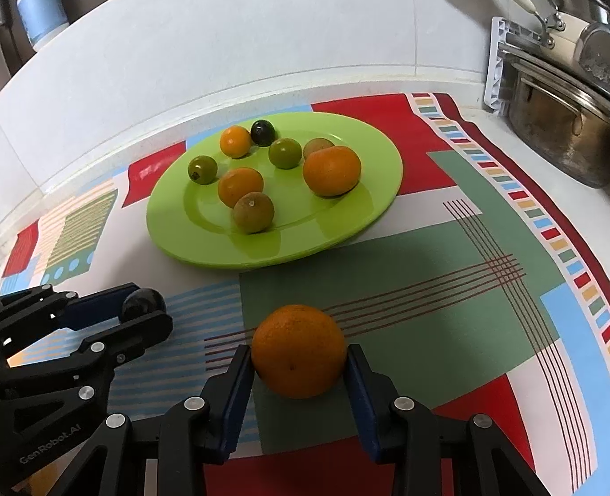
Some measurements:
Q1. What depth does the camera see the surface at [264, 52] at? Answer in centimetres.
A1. 26.2cm

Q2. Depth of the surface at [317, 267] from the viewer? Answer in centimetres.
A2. 16.9cm

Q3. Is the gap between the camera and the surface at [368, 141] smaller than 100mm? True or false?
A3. false

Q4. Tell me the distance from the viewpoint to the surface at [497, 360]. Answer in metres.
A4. 0.112m

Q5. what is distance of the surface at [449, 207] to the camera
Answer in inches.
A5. 7.5in

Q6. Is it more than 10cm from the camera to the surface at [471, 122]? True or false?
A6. true

